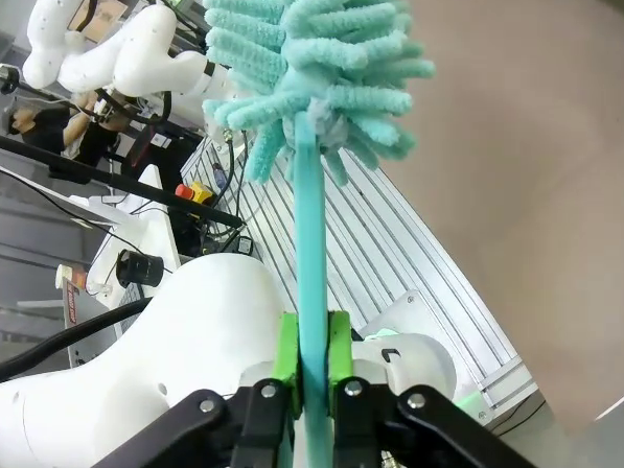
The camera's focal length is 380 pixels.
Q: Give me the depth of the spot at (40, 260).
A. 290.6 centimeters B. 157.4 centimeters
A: A. 290.6 centimeters
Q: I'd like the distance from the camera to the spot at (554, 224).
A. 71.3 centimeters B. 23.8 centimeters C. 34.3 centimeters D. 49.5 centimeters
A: C. 34.3 centimeters
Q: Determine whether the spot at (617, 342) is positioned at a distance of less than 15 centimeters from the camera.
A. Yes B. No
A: B. No
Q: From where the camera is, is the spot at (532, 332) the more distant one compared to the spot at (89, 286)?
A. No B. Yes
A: A. No
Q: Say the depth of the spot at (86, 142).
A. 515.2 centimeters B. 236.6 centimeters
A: B. 236.6 centimeters
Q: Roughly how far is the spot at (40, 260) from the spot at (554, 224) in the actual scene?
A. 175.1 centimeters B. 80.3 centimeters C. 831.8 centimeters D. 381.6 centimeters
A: D. 381.6 centimeters
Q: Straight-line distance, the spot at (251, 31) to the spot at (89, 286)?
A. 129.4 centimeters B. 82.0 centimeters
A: A. 129.4 centimeters
